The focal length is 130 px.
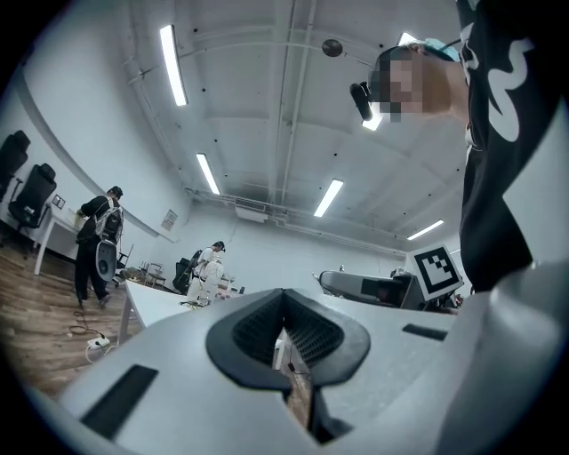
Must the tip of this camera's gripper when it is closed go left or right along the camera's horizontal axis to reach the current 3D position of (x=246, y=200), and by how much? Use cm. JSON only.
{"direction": "left", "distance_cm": 96.7}

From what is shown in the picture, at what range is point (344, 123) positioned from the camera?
1.851 metres

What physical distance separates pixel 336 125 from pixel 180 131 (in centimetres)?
316.4

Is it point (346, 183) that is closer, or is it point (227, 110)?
point (227, 110)

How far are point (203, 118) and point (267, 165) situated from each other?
1665 millimetres

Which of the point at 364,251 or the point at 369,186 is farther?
the point at 364,251

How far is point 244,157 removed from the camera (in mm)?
2775

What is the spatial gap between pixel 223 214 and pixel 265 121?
3.112m

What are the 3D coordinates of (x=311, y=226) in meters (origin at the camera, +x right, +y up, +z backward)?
(0.887, -0.045, -4.165)

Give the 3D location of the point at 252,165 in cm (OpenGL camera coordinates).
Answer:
(-74.6, 140.2, -297.0)

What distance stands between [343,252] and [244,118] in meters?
4.332

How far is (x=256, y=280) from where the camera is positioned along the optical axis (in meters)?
3.496

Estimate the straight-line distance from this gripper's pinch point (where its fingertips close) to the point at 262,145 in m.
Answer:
2.899

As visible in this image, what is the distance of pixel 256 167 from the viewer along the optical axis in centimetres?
300.4

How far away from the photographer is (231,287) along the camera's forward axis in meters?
2.547

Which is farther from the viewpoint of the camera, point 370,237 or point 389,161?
point 370,237

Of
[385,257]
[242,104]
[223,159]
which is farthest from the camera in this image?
[385,257]

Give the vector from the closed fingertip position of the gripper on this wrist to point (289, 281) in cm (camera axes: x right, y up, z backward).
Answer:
(15.5, -153.7, -346.2)

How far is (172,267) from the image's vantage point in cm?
325.8

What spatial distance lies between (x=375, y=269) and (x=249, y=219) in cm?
449.3

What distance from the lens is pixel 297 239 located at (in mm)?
4071

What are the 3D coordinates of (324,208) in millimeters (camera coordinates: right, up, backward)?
(882, 350, -2763)

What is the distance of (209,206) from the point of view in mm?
4226

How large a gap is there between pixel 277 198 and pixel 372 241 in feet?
11.799

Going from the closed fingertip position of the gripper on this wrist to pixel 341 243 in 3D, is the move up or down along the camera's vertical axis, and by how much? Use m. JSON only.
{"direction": "down", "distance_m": 0.577}

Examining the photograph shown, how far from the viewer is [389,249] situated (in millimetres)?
3609

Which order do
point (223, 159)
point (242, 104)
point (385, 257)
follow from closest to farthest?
point (242, 104) → point (223, 159) → point (385, 257)
